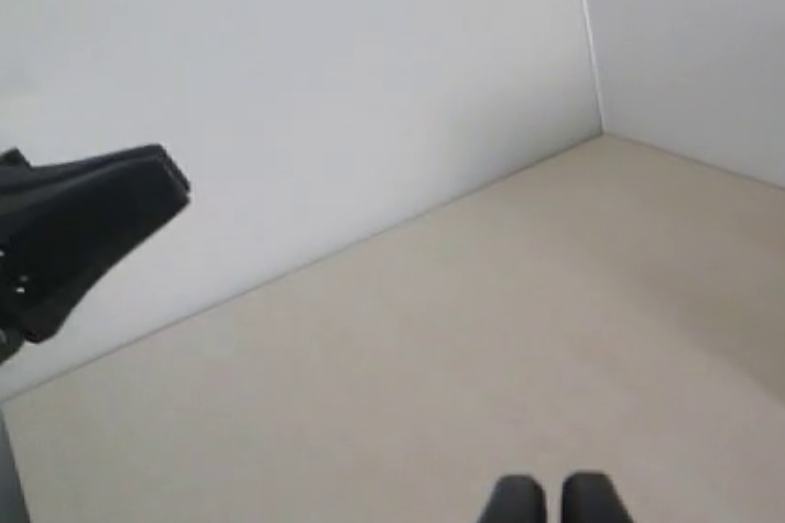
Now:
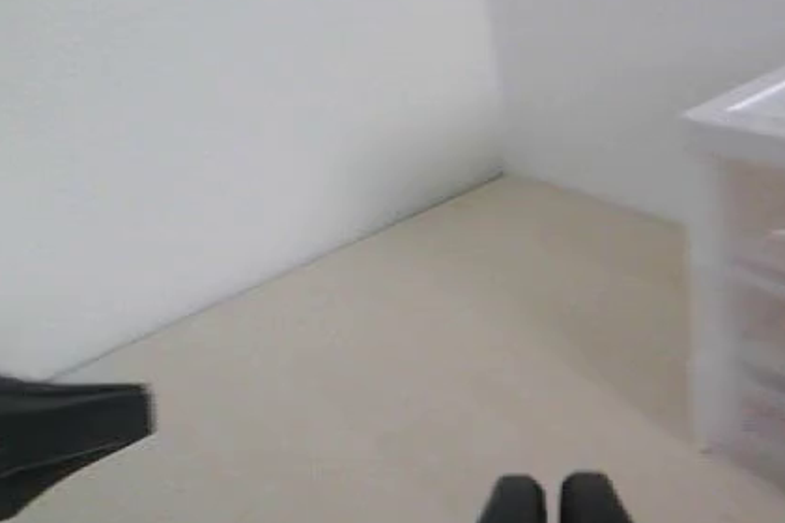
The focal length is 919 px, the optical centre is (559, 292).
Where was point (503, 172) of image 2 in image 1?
[603, 131]
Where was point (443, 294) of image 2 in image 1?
[548, 263]
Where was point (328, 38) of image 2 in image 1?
[426, 3]
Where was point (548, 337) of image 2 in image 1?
[658, 308]
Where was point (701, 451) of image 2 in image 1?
out of view
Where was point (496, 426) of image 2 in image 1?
[608, 404]
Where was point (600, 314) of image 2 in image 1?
[712, 284]
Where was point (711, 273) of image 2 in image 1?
out of view
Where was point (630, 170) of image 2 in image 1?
[740, 129]
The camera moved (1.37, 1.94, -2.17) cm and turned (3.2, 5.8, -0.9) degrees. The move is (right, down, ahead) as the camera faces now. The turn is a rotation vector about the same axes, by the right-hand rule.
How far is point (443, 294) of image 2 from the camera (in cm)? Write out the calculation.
Match in image 1: (548, 263)
Lens distortion: small
With the camera's turn undone = (548, 263) rotated by (-3.2, -5.8, 0.9) degrees = (455, 313)
Parallax in y = 313 - 294 = 19 px
Pixels from centre = 313 - 292 = 21 px
Depth = (focal length * move down - pixels from centre * move ahead) / parallax = (919 * 1.94 - 21 * (-2.17)) / 19 = (1782.86 - (-45.57)) / 19 = 1828.43 / 19 = 96.2 cm
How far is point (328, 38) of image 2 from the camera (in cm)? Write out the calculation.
Match in image 1: (426, 3)
Lens distortion: small
With the camera's turn undone = (426, 3) rotated by (-3.2, -5.8, 0.9) degrees = (336, 51)
Parallax in y = 51 - 38 = 13 px
Pixels from centre = 51 - 292 = -241 px
Depth = (focal length * move down - pixels from centre * move ahead) / parallax = (919 * 1.94 - (-241) * (-2.17)) / 13 = (1782.86 - 522.97) / 13 = 1259.89 / 13 = 96.9 cm
